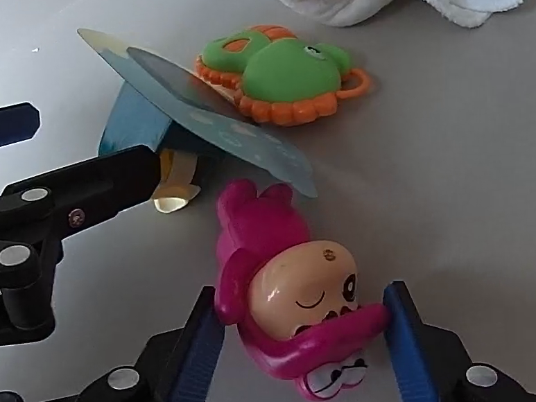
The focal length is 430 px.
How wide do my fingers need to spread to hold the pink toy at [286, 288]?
3.5 centimeters.
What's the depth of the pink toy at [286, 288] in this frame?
10.2 centimeters.
